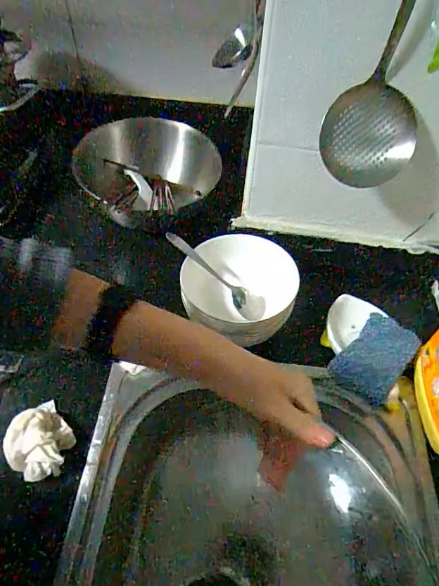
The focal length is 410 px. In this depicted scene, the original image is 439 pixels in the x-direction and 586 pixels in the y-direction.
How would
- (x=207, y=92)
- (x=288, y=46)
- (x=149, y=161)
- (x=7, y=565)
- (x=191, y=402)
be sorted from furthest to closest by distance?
(x=149, y=161) > (x=207, y=92) > (x=191, y=402) > (x=288, y=46) > (x=7, y=565)

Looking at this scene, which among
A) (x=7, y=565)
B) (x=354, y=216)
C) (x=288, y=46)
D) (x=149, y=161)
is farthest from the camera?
(x=149, y=161)

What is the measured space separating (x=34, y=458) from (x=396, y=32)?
1.964 feet

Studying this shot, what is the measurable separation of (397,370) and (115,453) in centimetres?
37.8

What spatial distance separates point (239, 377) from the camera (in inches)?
22.02

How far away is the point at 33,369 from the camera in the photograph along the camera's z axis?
0.57 m

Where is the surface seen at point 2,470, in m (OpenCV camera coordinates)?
(-0.248, 0.202, 0.466)

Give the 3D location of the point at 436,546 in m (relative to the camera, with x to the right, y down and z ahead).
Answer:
(0.240, 0.280, 0.451)

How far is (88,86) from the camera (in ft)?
2.39

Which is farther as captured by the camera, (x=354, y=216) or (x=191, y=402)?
(x=354, y=216)

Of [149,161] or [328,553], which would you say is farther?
[149,161]

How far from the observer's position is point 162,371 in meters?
0.56

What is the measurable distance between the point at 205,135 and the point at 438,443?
2.064ft

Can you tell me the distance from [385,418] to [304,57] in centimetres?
46.8

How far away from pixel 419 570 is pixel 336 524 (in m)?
0.09

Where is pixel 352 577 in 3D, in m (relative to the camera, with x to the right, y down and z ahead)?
(0.145, 0.310, 0.445)

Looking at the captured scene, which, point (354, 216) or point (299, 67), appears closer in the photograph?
point (299, 67)

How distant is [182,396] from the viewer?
54.8 centimetres

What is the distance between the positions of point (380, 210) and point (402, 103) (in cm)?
17.6

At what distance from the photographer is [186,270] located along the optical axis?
0.56 m

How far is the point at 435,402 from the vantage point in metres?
0.49

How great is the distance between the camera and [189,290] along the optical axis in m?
0.57

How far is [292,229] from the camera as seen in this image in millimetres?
649
